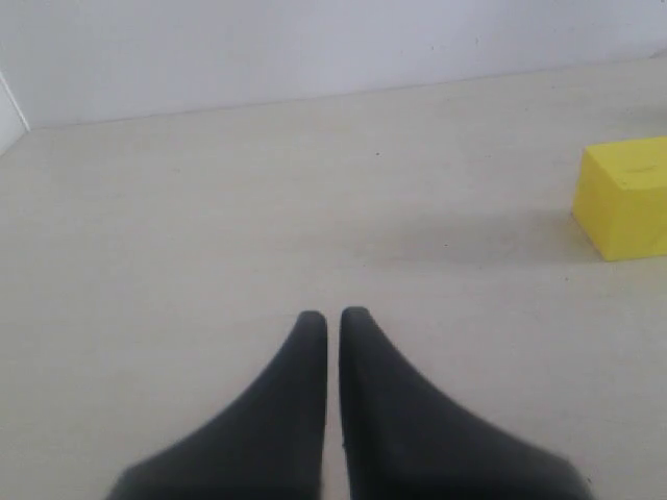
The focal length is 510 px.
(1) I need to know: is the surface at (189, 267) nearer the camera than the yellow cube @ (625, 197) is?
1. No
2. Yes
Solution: 1.
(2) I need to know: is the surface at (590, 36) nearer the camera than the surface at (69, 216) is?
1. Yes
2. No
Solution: 2.
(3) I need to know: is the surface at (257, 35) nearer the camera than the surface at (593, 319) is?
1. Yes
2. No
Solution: 2.
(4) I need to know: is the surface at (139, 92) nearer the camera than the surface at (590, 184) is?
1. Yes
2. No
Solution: 2.
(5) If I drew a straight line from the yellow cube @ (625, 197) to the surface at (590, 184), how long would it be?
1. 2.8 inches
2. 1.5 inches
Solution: 2.
